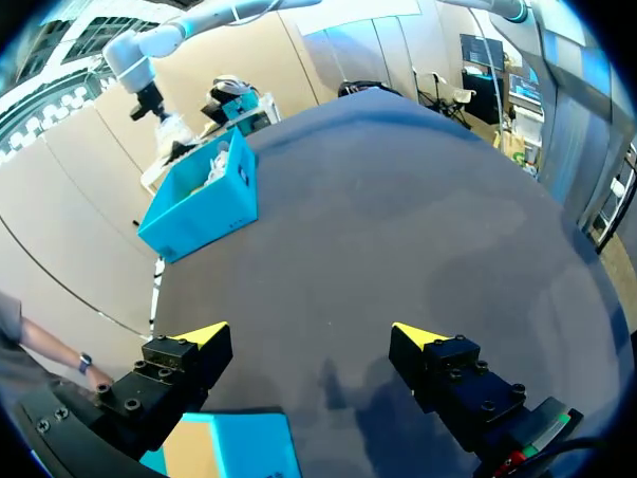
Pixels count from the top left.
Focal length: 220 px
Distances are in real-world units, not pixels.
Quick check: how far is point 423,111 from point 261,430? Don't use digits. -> Ninety centimetres
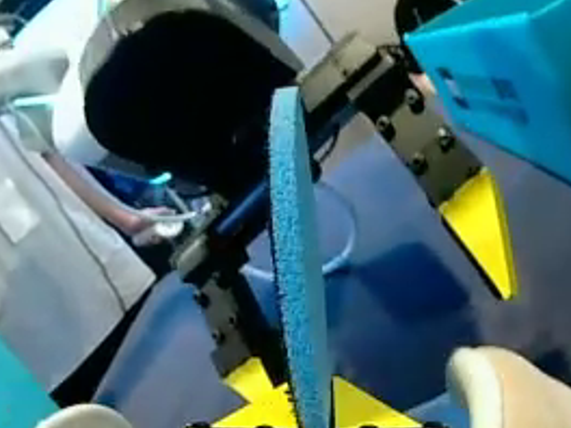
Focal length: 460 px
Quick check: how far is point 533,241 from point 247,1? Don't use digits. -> Twenty-five centimetres
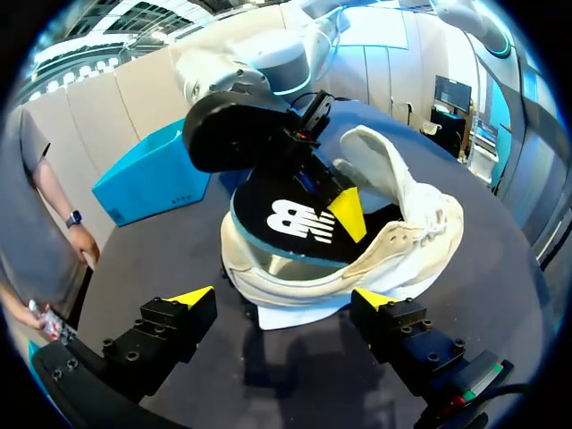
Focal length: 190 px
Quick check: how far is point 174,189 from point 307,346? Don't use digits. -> Thirty-six centimetres
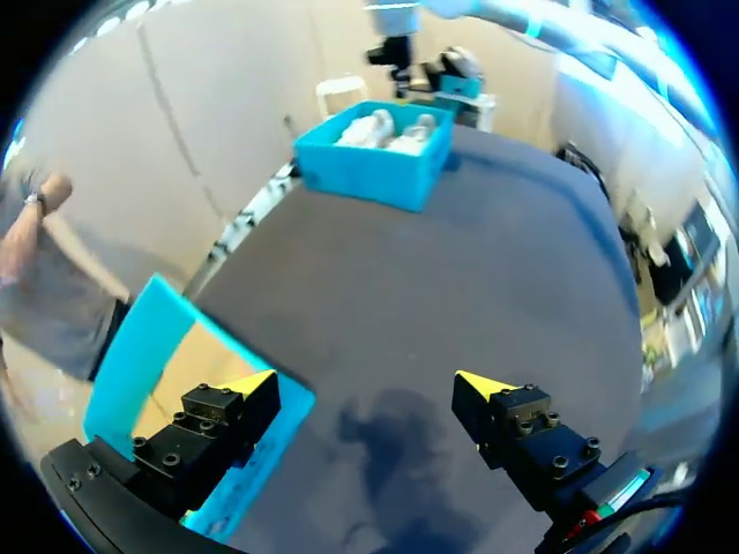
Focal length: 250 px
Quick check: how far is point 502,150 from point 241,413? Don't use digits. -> Ninety-seven centimetres
